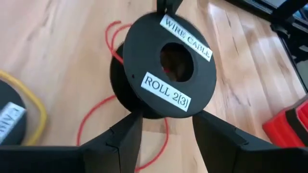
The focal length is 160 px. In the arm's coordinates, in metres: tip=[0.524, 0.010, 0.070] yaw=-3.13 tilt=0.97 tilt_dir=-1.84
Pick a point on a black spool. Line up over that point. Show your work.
Black spool: at (165, 62)
Where the gripper would land: (169, 114)
Gap right in the picture ≈ -0.010 m
Gap up in the picture ≈ 0.031 m
Picture right, in the arm's axes = (cos(yaw), sin(yaw)) = (cos(-3.13), sin(-3.13)) = (-1.000, -0.012)
Picture up, in the arm's axes = (-sin(yaw), cos(yaw)) = (0.012, -1.000)
Move = gap right × picture right + gap up × picture up = -0.010 × (-1.000, -0.012) + 0.031 × (0.012, -1.000) = (0.010, -0.031) m
Goal = tip + move = (0.524, 0.010) + (0.010, -0.031) = (0.534, -0.021) m
Distance to move = √(0.010² + (-0.031)²) = 0.033 m
Lined up before the move (within 0.02 m)? 0.033 ≥ 0.02, so no
